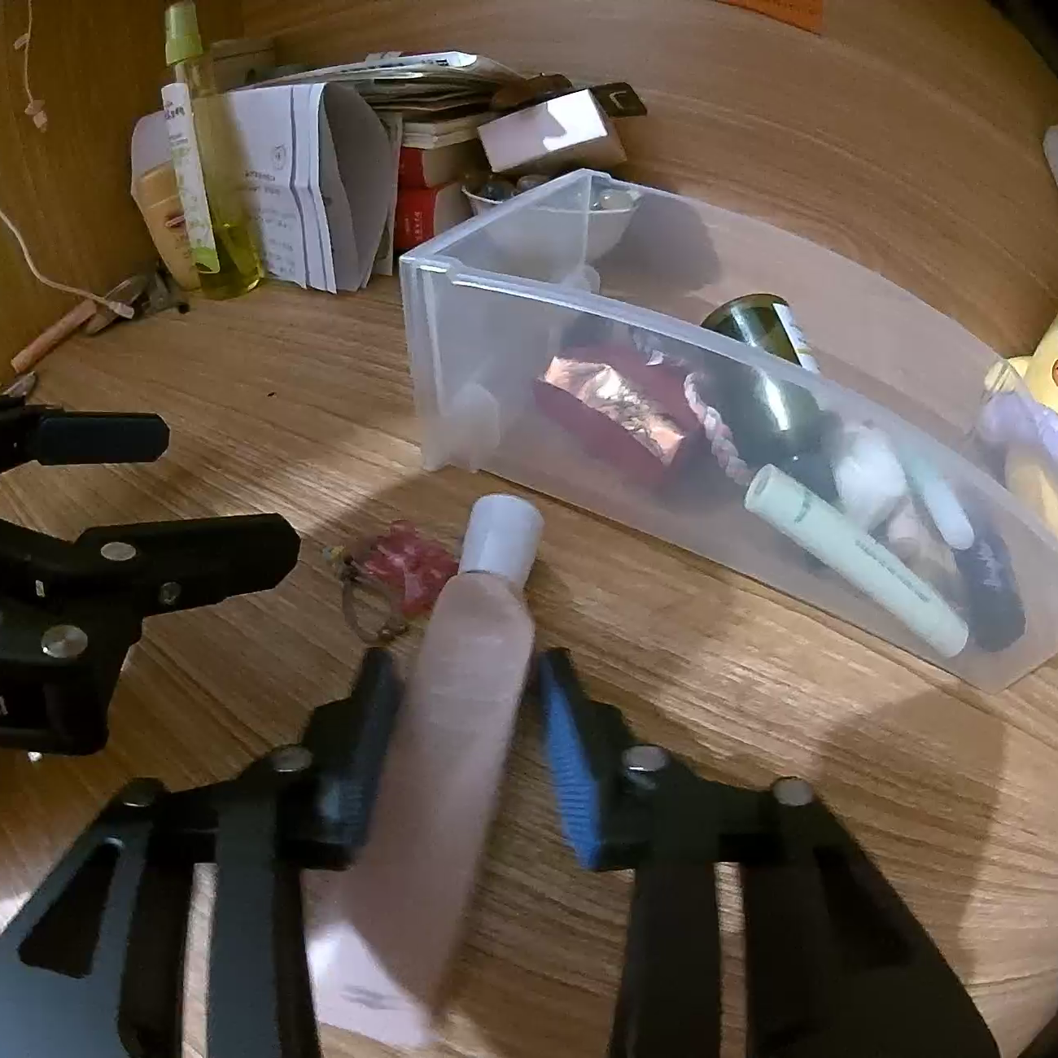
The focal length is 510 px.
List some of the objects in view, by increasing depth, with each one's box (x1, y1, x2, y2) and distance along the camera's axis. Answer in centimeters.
dark green jar: [702, 294, 837, 503], 10.0 cm
light green tube: [745, 465, 968, 658], 11.6 cm
red foil package: [534, 343, 701, 487], 12.2 cm
white bowl: [462, 187, 640, 263], 16.4 cm
small white box: [478, 90, 626, 173], 20.2 cm
red book: [395, 181, 472, 252], 25.3 cm

